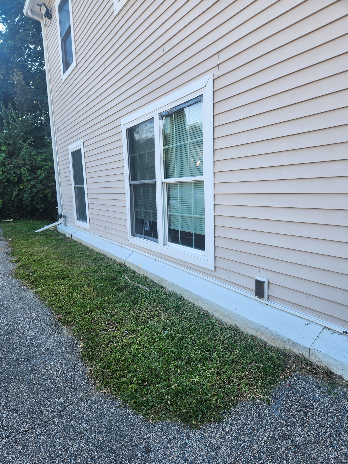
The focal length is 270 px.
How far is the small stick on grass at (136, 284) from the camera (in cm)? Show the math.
Edges: (123, 276), (149, 291)
Real span ≈ 38.2 cm
Apparent span = sqrt((149 - 123)^2 + (291 - 276)^2) = 30 px
Depth = focal length * real span / apparent span = 270 * 38.2 / 30 = 343.8 cm
